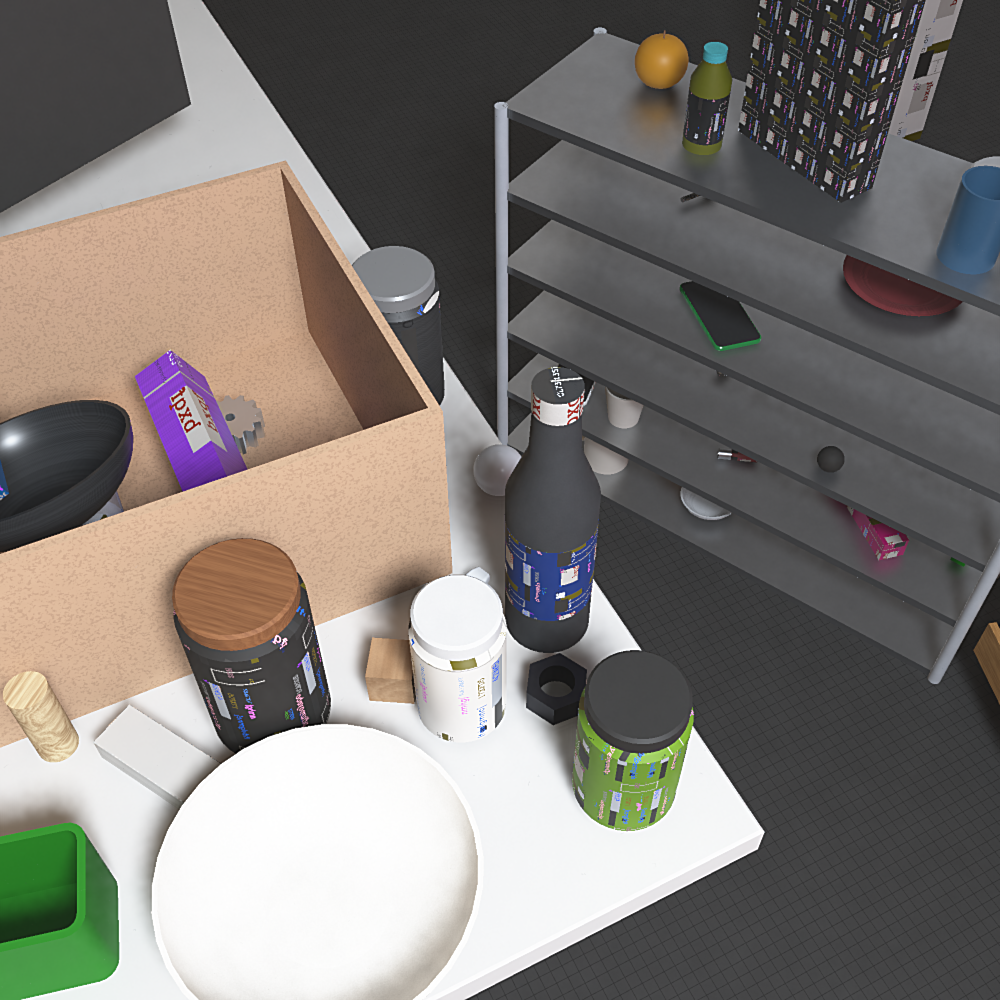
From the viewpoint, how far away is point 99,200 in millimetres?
1153

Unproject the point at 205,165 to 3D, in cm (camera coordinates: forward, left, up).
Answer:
(119.0, 30.0, 34.1)

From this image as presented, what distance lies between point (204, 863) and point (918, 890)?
1.26 metres

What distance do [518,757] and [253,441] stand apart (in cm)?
34.3

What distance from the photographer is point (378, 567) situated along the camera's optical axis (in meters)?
0.81

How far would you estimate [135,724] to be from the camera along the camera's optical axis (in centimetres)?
75.6

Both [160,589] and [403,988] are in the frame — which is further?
[160,589]

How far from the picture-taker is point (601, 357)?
191.7cm

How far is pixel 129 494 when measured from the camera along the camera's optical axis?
90.5cm

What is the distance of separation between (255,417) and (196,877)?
14.88 inches

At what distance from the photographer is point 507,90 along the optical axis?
2.97 m

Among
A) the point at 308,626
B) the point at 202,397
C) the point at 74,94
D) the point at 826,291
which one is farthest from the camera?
the point at 826,291

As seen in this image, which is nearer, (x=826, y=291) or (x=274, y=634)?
(x=274, y=634)

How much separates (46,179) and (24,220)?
12.3 centimetres

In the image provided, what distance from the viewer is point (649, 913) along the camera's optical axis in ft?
5.33

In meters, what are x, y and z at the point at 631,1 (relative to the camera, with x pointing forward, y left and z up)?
(3.265, -0.368, 1.394)

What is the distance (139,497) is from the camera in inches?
35.55
